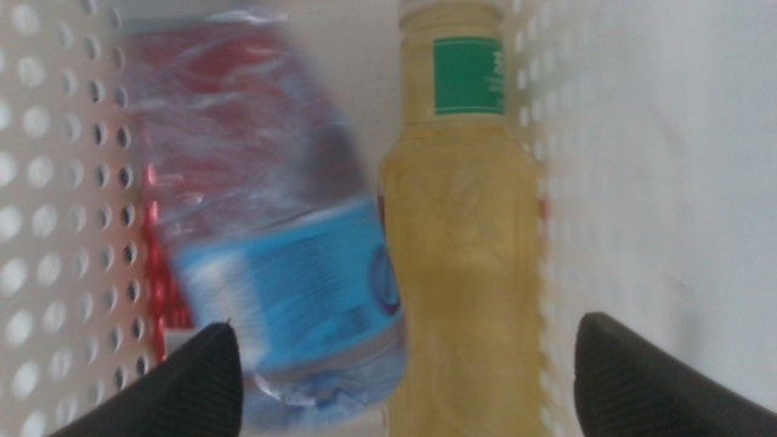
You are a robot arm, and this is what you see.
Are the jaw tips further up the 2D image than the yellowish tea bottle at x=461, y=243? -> No.
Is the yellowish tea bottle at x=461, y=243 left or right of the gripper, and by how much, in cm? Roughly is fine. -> 2 centimeters to the right, more or less.
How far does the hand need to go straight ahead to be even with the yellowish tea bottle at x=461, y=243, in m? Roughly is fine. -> About 0.09 meters.
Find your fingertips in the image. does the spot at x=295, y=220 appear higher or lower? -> In the image, the spot at x=295, y=220 appears higher than the fingertips.
